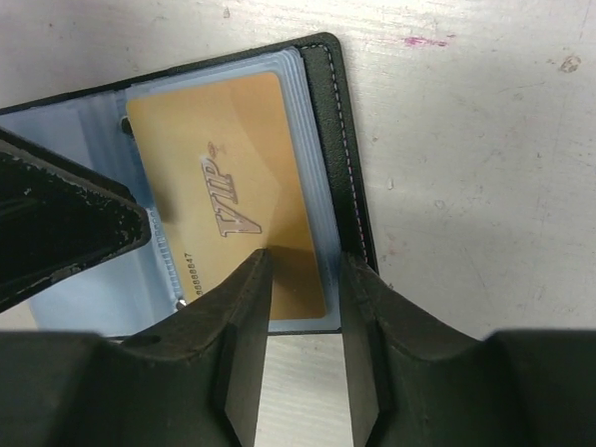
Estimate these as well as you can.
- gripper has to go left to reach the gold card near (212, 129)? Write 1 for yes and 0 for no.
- 1
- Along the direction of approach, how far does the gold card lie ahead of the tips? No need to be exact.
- Roughly 1 inch.
